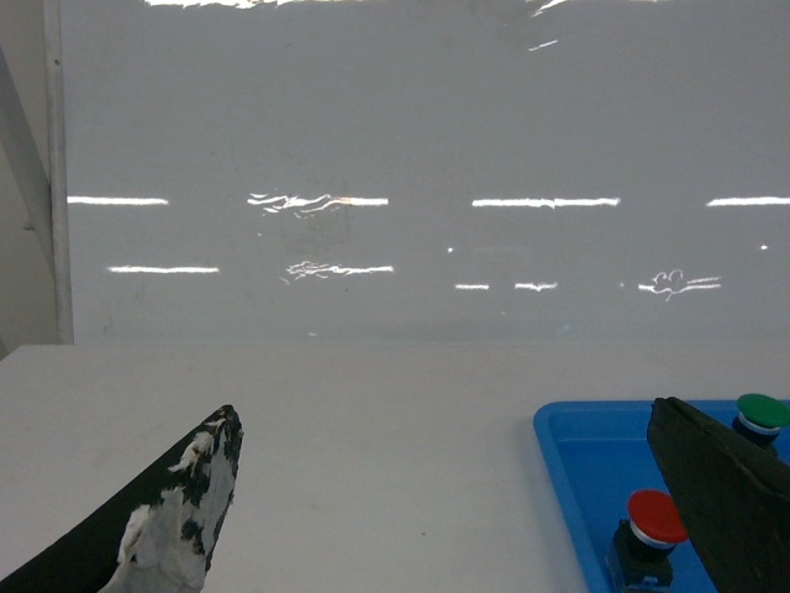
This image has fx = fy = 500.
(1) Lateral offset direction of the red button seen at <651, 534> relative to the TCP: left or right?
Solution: right
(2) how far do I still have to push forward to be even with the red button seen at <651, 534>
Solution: 11.7 centimetres
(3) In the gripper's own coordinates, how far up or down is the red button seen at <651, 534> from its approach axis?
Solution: down: 20.6 centimetres
